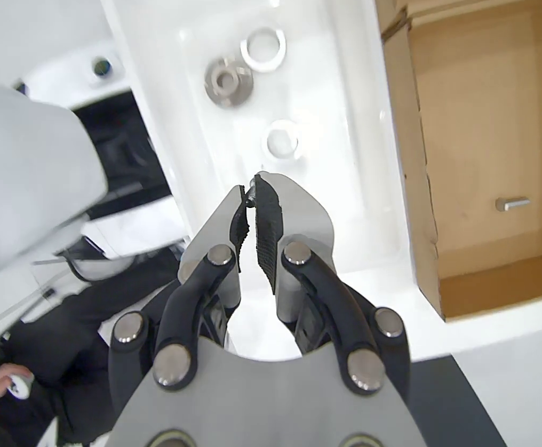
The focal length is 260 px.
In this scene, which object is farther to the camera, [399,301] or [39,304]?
[39,304]

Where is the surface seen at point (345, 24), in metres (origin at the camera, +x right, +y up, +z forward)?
(0.079, 0.214, 0.245)

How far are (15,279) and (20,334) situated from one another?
83.3 cm

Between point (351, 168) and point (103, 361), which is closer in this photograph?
point (351, 168)

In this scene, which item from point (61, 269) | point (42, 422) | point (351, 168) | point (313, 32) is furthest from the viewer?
point (61, 269)

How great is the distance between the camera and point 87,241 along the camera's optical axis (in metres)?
0.783

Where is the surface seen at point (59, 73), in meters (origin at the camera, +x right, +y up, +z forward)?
(-0.556, 0.387, 0.599)

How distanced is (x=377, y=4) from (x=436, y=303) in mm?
340

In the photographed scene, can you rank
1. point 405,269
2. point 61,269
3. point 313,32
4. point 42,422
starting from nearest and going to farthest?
point 313,32 → point 405,269 → point 42,422 → point 61,269

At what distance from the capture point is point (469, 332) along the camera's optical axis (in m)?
0.387

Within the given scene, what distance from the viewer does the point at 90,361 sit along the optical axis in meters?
0.917

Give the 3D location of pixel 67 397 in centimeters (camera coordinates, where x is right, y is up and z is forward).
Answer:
(-66.5, -56.9, 85.7)

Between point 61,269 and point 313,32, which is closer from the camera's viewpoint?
point 313,32

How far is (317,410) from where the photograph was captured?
5.6 centimetres

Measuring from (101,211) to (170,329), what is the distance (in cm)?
86.8

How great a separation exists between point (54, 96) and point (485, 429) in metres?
1.586

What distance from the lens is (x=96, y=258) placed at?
82.2 centimetres

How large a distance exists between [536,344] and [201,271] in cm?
194.9

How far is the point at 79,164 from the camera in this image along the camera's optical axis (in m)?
0.337

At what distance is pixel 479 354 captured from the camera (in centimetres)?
135.4

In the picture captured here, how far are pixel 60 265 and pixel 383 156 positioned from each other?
1520mm

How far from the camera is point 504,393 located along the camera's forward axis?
4.728 feet

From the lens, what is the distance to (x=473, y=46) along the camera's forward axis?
0.242 meters
